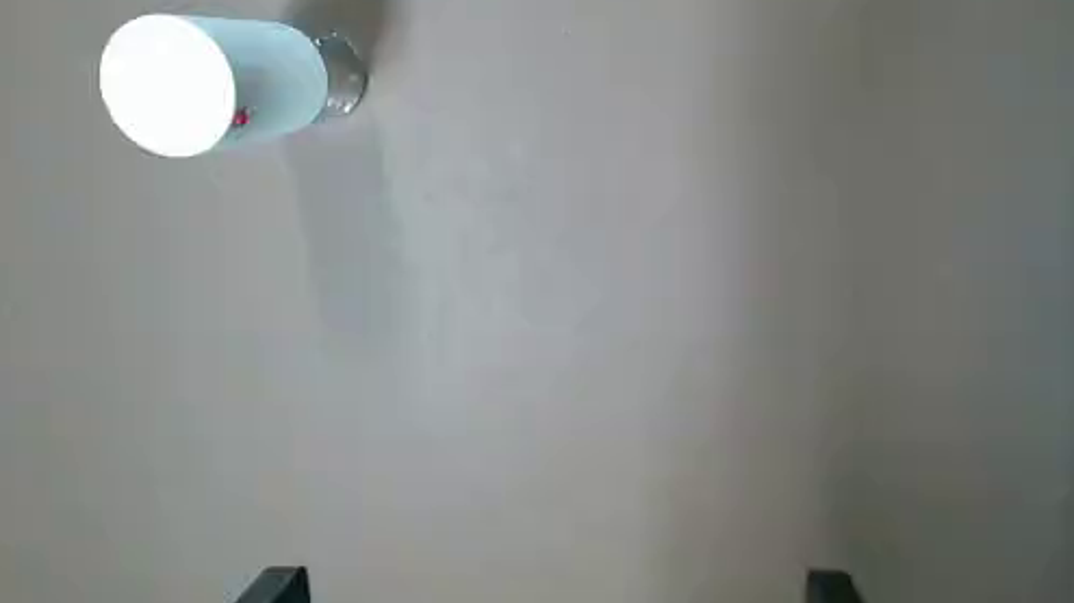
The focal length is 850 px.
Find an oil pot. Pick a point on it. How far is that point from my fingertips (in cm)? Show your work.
Where the fingertips would meet: pixel (564, 582), depth ≈ 15.6 cm
Oil pot: pixel (215, 85), depth ≈ 35.7 cm
Forward = object depth − fingertip depth = 35.7 − 15.6 = 20.1 cm
Right of the fingertips ≈ -16.0 cm
Down from the fingertips ≈ -14.6 cm
Distance = √(forward² + right² + down²) = √(20.1² + (-16.0)² + (-14.6)²) = 29.5 cm
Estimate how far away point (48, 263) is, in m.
0.569
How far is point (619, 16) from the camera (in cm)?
51.1
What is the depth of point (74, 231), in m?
0.561
